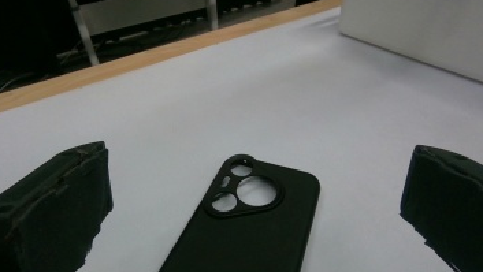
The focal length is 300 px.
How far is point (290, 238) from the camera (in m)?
0.187
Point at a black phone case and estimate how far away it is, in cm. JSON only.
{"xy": [240, 252], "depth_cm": 18.1}
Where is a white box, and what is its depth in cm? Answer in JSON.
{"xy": [431, 26], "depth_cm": 33.9}
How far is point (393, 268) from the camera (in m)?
0.178
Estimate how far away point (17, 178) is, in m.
0.250
